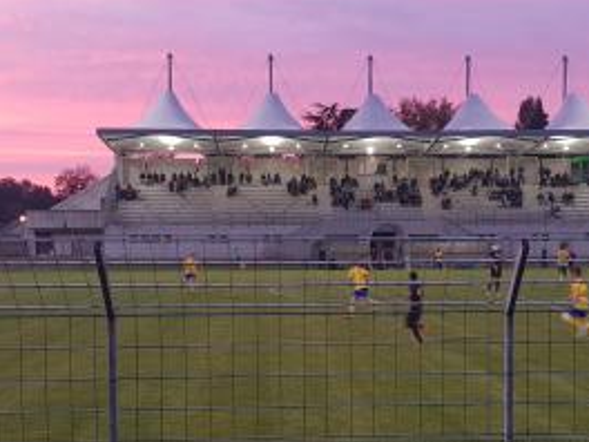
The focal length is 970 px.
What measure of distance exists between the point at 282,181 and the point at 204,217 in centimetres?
845

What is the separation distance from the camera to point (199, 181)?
68538 mm

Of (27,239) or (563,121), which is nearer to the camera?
(27,239)

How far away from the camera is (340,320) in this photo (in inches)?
968

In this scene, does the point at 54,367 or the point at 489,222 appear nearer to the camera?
the point at 54,367

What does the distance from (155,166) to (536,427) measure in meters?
60.0

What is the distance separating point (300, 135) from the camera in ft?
205

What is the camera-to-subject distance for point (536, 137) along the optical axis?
63.1m

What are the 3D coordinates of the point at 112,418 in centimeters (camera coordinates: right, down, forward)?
(-104, 113, 554)

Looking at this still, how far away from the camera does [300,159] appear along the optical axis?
69938mm

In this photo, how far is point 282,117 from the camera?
65230 millimetres

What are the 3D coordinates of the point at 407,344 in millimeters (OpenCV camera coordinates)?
(2214, 2432, 18892)

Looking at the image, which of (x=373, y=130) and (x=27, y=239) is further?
(x=373, y=130)

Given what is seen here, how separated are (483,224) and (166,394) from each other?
51.3 meters

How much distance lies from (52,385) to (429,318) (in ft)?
40.7

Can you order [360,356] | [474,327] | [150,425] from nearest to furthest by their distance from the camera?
[150,425] < [360,356] < [474,327]

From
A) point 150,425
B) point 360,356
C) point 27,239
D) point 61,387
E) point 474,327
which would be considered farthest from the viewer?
point 474,327

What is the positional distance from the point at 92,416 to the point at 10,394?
7.10ft

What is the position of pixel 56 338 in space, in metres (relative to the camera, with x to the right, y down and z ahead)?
(-4.99, 2.47, 20.49)

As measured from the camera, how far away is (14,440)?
11.0 m

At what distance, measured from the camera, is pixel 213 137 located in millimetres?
62363

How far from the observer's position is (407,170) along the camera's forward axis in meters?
69.7

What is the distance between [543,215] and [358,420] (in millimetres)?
55053
